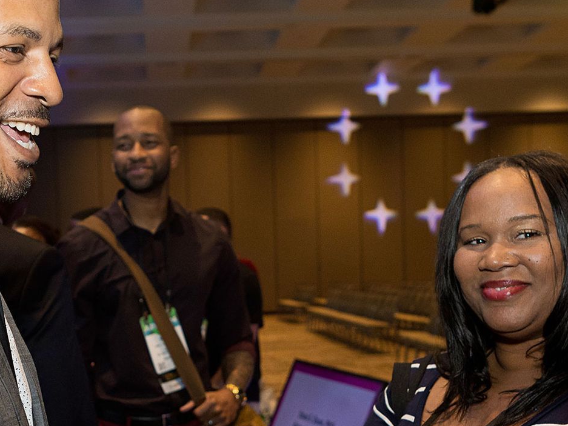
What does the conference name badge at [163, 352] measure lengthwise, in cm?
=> approximately 13.5 centimeters
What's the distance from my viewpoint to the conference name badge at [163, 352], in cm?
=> approximately 181.9 centimeters
